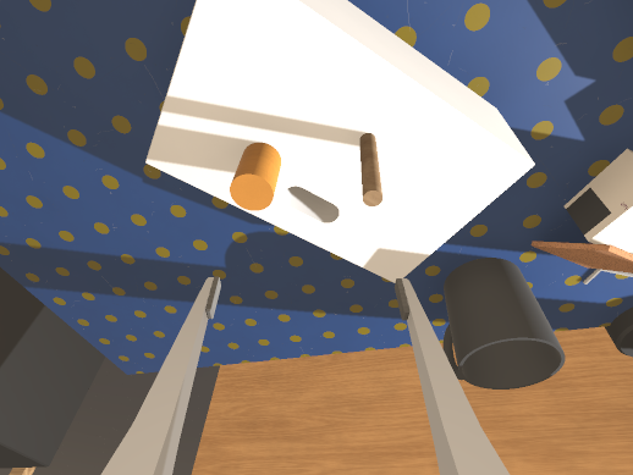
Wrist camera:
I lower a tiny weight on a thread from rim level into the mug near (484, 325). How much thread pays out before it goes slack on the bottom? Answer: ~94 millimeters
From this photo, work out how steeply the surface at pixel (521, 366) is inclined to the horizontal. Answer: ~88°
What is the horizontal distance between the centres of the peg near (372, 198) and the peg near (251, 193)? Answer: ~64 millimeters
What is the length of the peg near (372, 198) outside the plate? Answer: ~57 millimeters
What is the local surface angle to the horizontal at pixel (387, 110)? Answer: ~0°
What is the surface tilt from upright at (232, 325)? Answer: ~90°
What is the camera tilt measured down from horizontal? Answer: ~49°
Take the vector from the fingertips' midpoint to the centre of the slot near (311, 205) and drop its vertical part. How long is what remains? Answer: ~38 millimeters
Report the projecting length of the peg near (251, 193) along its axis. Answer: ~35 millimeters
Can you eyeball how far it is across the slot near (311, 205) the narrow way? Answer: ~17 millimeters
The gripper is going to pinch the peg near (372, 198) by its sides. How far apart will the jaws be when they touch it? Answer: ~9 millimeters
